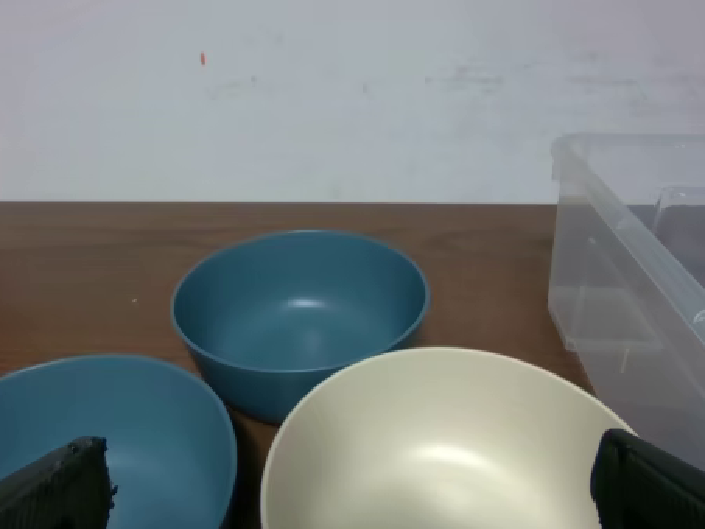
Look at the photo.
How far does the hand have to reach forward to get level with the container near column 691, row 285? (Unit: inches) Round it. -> 4 inches.
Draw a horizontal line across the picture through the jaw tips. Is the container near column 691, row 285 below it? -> No.
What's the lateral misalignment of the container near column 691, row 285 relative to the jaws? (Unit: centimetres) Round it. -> 14 centimetres to the right.
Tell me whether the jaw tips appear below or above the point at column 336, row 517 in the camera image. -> Above.
